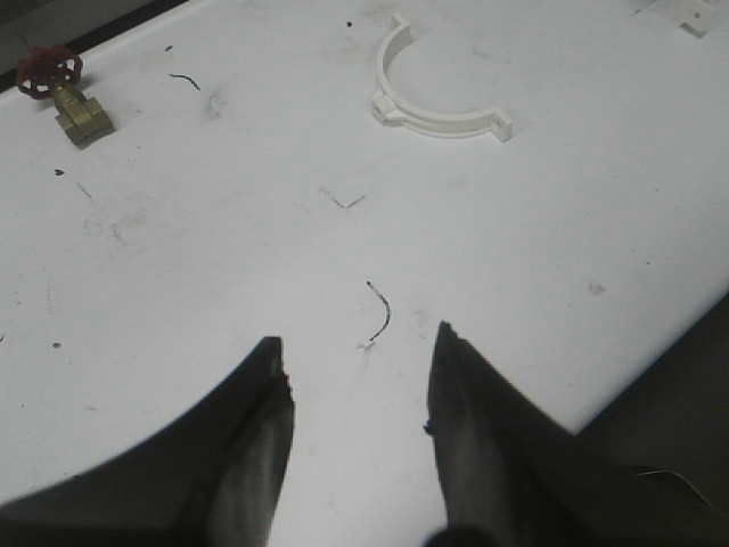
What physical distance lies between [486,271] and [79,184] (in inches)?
12.21

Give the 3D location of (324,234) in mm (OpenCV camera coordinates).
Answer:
(-30, -10, 396)

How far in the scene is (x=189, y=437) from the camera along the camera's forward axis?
3.11 inches

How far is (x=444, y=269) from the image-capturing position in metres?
0.38

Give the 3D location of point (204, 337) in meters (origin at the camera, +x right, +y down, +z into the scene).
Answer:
(-0.104, 0.058, 0.362)

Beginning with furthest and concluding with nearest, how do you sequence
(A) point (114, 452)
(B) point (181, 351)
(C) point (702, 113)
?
(C) point (702, 113), (B) point (181, 351), (A) point (114, 452)

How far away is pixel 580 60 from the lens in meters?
0.47

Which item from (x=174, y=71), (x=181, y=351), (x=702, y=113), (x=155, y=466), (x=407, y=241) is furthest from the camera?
(x=174, y=71)

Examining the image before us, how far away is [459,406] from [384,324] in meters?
0.26

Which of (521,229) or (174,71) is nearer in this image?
(521,229)

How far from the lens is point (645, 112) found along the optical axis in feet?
1.44

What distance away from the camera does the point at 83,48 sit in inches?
19.62

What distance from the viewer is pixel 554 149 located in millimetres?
424

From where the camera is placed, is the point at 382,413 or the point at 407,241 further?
the point at 407,241

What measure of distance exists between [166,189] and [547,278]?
282 millimetres

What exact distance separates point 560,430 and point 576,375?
0.917 ft

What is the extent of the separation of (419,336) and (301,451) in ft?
0.33

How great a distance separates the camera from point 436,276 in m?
0.38

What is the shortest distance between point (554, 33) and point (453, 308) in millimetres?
275

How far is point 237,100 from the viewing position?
46.3 centimetres

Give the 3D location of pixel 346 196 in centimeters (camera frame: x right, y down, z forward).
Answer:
(-1.4, -3.8, 41.2)

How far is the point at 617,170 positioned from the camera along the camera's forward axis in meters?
0.41

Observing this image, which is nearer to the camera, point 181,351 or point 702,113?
point 181,351
